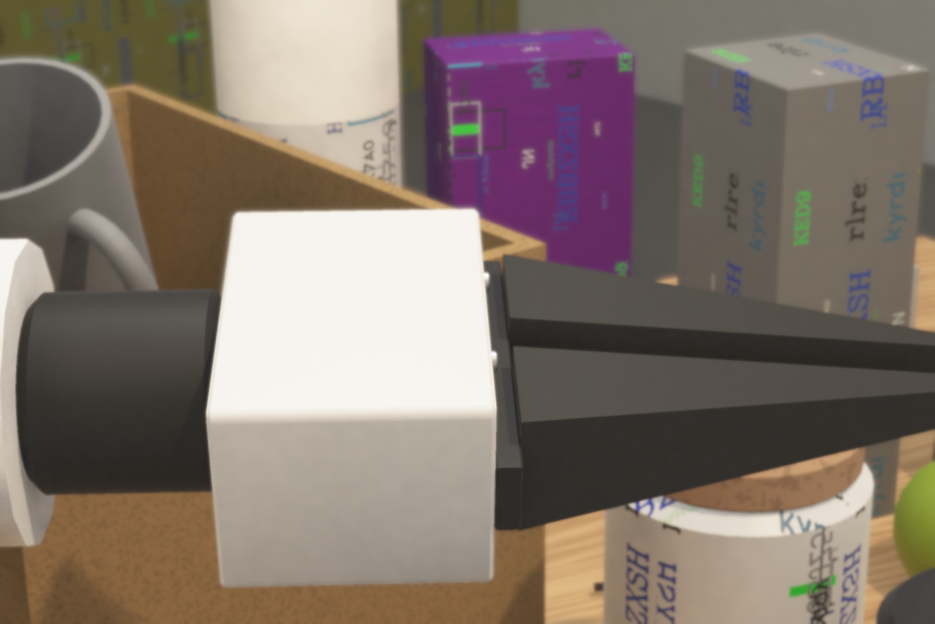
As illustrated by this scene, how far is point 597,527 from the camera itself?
2.587 ft

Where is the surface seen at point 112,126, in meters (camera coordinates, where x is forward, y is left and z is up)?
(0.621, 0.122, 0.064)

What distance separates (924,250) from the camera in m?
1.122

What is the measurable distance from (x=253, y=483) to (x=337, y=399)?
0.087 ft

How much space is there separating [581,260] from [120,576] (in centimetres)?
41.5

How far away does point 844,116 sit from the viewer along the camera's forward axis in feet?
2.336

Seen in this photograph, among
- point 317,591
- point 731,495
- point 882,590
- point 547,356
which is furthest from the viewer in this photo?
point 882,590

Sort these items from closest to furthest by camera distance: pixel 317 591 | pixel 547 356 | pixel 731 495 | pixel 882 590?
1. pixel 547 356
2. pixel 731 495
3. pixel 317 591
4. pixel 882 590

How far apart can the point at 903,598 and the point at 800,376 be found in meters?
0.126

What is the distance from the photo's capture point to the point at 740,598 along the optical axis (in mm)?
550

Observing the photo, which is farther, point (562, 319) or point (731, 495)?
point (731, 495)

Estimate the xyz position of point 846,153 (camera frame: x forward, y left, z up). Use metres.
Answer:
(0.719, -0.151, 0.063)

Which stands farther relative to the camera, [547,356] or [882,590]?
[882,590]

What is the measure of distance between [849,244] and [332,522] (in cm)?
39.6

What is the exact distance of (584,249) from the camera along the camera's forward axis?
0.916 m

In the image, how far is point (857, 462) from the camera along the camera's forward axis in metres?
0.558

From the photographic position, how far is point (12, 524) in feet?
1.322

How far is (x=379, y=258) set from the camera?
43.0 centimetres

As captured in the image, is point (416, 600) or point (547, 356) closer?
point (547, 356)

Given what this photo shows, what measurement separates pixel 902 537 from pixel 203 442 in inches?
15.32

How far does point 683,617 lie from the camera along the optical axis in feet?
1.831

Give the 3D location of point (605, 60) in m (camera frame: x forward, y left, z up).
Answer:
(0.883, -0.068, 0.123)

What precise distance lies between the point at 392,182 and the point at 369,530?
1.596 feet
